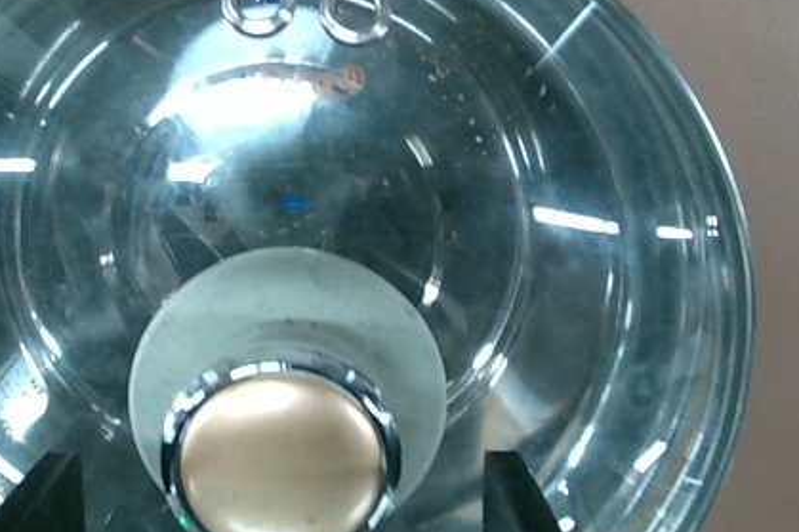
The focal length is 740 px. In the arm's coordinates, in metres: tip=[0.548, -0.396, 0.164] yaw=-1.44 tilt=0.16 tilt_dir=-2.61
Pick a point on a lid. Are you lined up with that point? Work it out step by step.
Lid: pixel (203, 61)
Spot straight below the gripper: (283, 472)
Offset right in the picture ≈ -0.021 m
Offset up in the picture ≈ 0.085 m
Picture right, in the arm's axes = (cos(yaw), sin(yaw)) = (cos(-1.44), sin(-1.44)) = (0.130, -0.991)
Picture up, in the arm's axes = (-sin(yaw), cos(yaw)) = (0.991, 0.130)
Move = offset right × picture right + offset up × picture up = -0.021 × (0.130, -0.991) + 0.085 × (0.991, 0.130) = (0.082, 0.032) m
Target = tip + move = (0.548, -0.396) + (0.082, 0.032) = (0.630, -0.364) m
Length of the move = √(0.082² + 0.032²) = 0.088 m
Lined up (within 0.02 m)? 0.088 ≥ 0.02, so no
